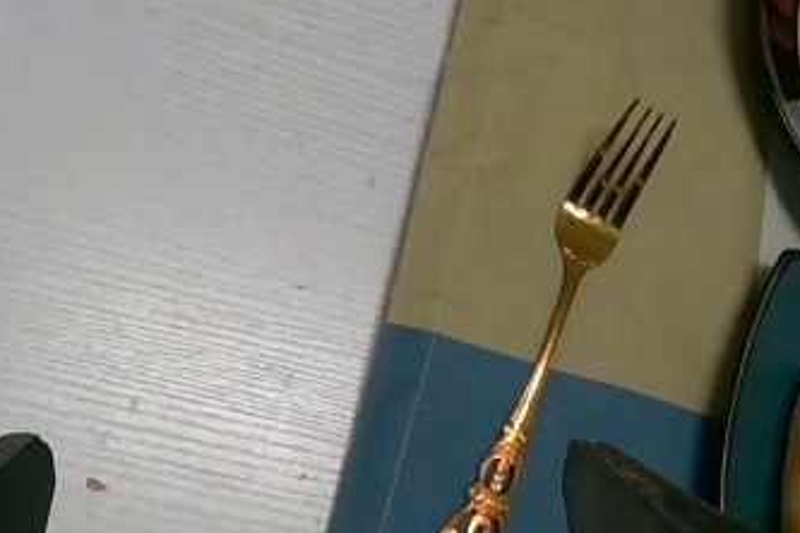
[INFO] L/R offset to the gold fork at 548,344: 0.086 m right
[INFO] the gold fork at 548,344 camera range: 0.367 m
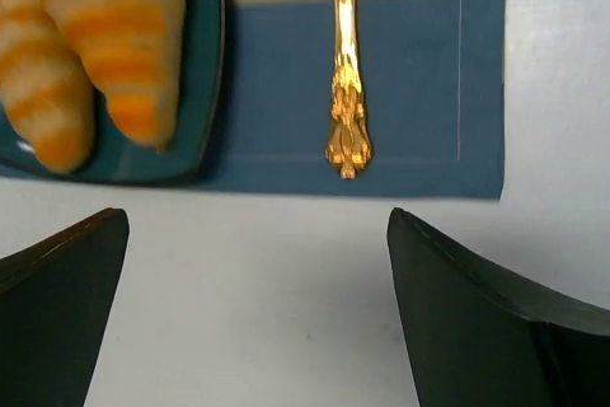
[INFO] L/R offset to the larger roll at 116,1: 0.077 m left
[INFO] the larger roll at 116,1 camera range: 0.254 m
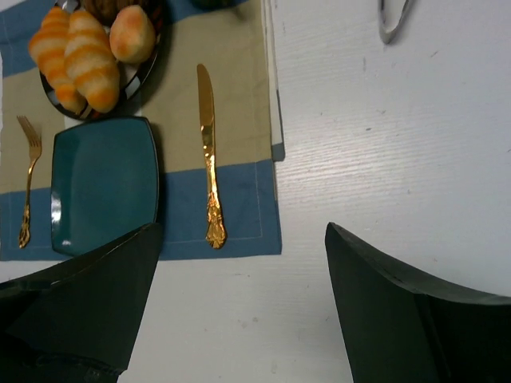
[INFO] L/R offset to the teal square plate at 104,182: 0.197 m left
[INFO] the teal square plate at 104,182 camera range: 0.414 m
